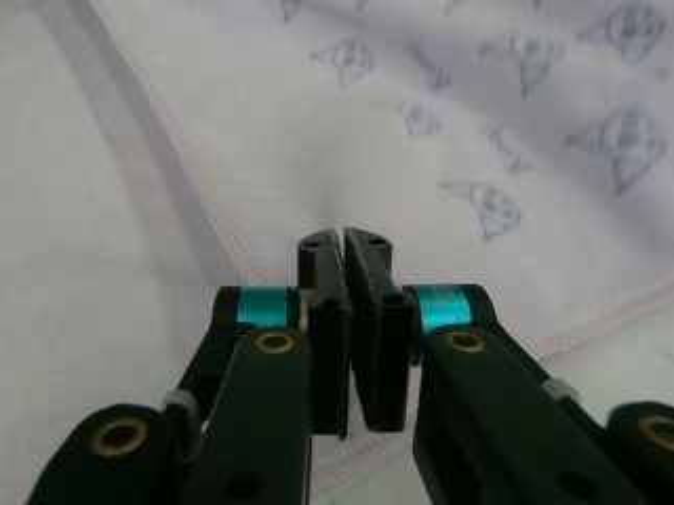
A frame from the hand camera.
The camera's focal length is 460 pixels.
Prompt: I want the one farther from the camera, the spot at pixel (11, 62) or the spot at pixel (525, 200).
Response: the spot at pixel (11, 62)

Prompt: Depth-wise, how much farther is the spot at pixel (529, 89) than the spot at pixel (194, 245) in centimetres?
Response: approximately 3.5 cm

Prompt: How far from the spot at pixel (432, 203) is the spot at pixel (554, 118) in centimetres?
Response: approximately 6.9 cm

